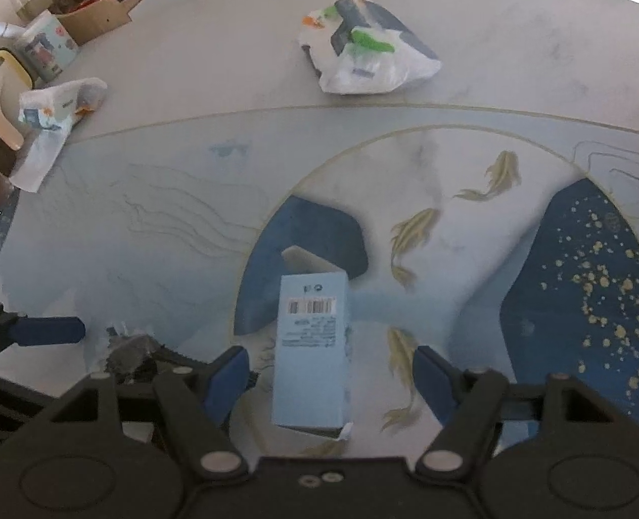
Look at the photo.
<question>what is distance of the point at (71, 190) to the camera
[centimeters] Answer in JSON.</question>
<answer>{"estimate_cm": 31.7}</answer>
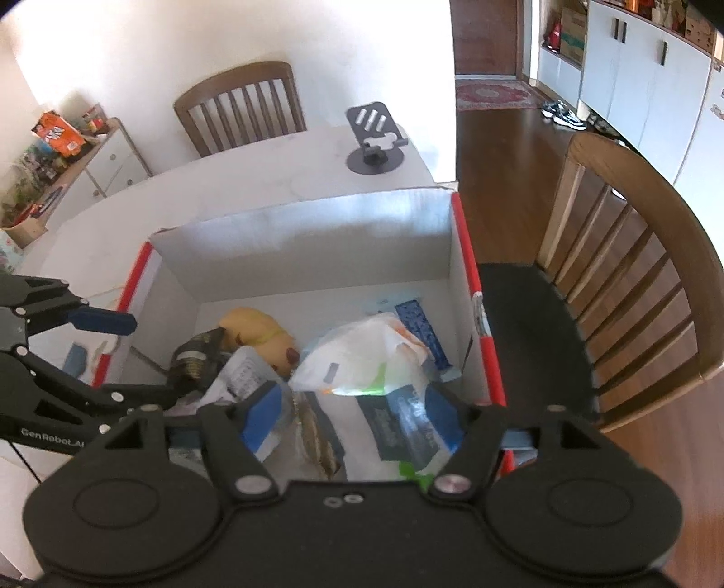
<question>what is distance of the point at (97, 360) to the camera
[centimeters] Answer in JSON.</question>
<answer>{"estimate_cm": 34.8}</answer>
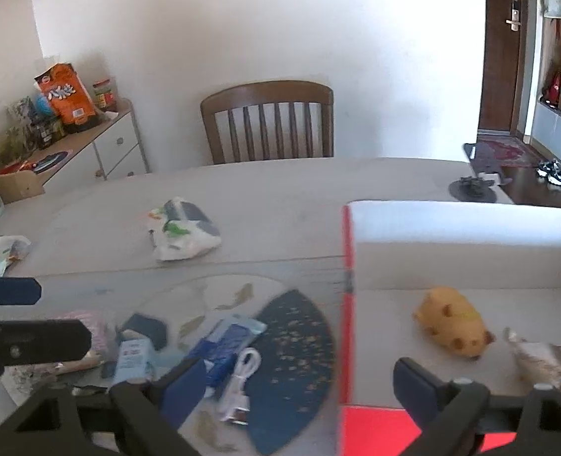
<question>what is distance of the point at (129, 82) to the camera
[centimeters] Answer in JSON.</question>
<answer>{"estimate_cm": 123.3}</answer>
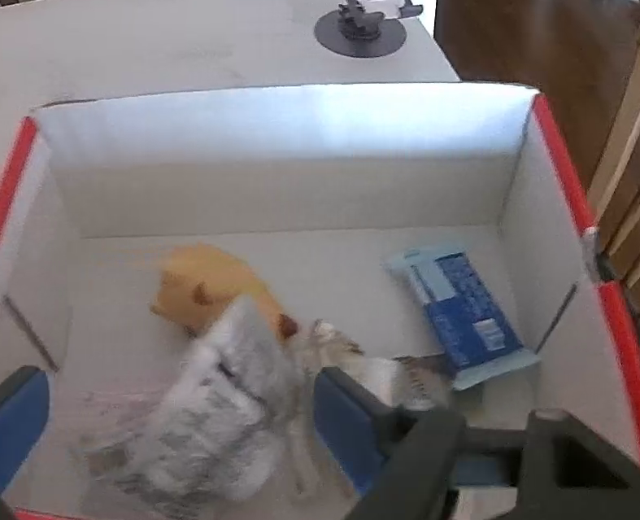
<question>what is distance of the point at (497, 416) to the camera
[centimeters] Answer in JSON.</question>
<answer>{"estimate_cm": 31.0}</answer>
